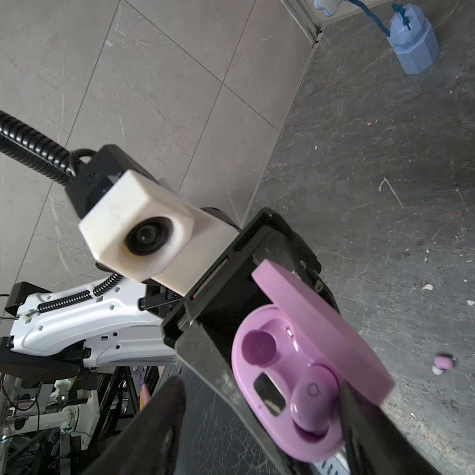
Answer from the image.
Input: If an object sitting exactly at the photo's centre swapped places with the pink earbud at column 315, row 391, which way would the pink earbud at column 315, row 391 move, right or left?
A) left B) right
Output: A
Input: Moving the pink earbud at column 315, row 391 away from the photo's centre by pushing: which side is the pusher on, left or right?
A) right B) left
Output: B
